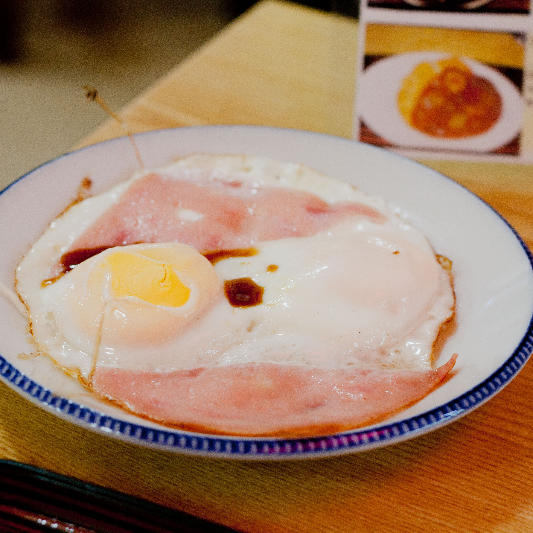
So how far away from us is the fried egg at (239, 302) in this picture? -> ~31.8 centimetres
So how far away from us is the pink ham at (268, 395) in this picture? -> ~28.3 centimetres
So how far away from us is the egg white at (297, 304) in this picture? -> ~31.5 centimetres
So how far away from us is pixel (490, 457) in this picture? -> ~29.1 centimetres
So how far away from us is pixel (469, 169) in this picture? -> ~45.1 centimetres
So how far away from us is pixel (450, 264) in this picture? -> ~34.8 centimetres
